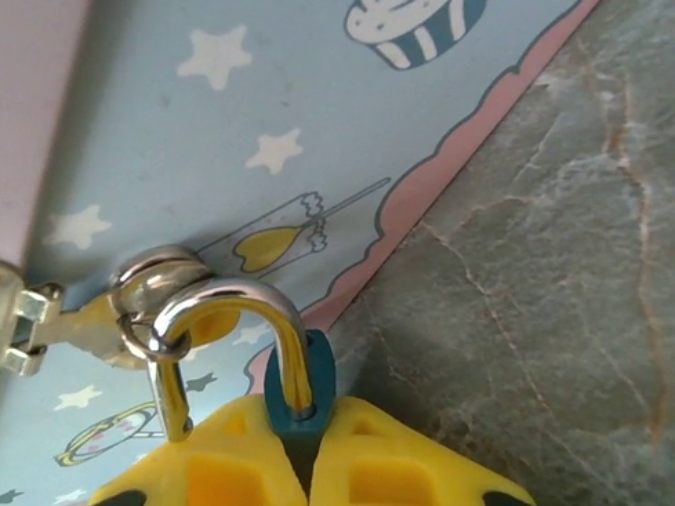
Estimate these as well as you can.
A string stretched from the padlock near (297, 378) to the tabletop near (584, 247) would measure 4.4 cm.
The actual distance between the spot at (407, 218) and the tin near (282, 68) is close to 3.8 cm.
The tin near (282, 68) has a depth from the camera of 6.1 cm.
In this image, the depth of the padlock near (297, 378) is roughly 8.2 cm.
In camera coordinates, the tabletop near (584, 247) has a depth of 7.1 cm.
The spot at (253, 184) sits 7.2 cm from the camera.
